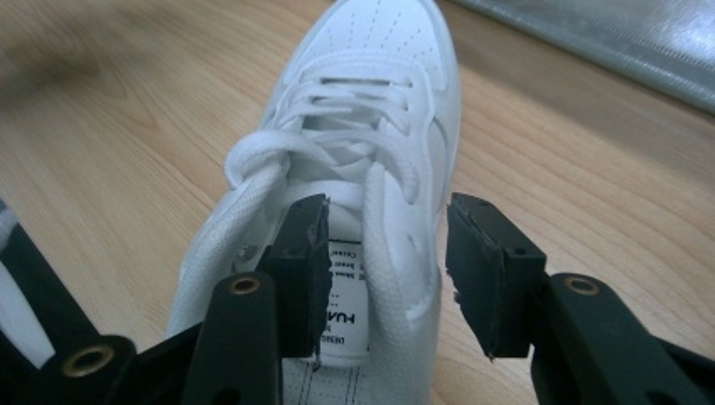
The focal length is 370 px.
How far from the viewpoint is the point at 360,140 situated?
0.361 feet

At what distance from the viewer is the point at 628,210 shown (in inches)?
7.33

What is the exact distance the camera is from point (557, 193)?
194 mm

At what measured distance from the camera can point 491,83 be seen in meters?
0.227

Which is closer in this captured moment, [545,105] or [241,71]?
[545,105]

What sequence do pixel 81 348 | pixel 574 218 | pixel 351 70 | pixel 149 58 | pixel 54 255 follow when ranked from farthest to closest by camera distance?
pixel 149 58 > pixel 54 255 > pixel 574 218 > pixel 351 70 > pixel 81 348

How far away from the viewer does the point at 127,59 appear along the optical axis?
273 millimetres

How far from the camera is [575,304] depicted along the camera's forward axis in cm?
6.2

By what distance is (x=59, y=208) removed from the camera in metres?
0.226

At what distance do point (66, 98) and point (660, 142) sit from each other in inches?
15.12

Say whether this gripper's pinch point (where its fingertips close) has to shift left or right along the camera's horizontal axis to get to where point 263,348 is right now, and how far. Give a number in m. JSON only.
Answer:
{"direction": "left", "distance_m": 0.022}

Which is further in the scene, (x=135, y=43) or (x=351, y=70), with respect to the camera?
(x=135, y=43)

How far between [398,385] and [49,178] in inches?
10.33

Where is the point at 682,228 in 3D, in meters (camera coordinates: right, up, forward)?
(0.161, -0.013, 0.180)

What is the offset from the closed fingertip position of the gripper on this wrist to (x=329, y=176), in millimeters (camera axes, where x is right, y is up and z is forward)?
(-17, 14, -2)

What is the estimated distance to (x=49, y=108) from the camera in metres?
0.261

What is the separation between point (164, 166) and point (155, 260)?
0.202 ft

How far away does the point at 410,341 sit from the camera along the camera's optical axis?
0.295ft

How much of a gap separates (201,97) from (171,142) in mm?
38

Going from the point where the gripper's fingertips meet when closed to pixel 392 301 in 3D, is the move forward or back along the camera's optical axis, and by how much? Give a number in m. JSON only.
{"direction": "back", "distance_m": 0.023}

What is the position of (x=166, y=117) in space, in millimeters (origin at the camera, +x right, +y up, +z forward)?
(-128, 57, 246)

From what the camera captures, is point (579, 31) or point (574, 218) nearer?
point (574, 218)

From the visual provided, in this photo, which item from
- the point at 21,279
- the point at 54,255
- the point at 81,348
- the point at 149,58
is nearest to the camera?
the point at 81,348

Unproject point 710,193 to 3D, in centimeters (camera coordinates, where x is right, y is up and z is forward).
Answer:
(18.0, 0.4, 18.5)

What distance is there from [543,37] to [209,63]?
0.227 metres

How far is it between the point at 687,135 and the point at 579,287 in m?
0.199

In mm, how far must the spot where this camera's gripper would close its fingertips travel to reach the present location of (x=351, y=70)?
69
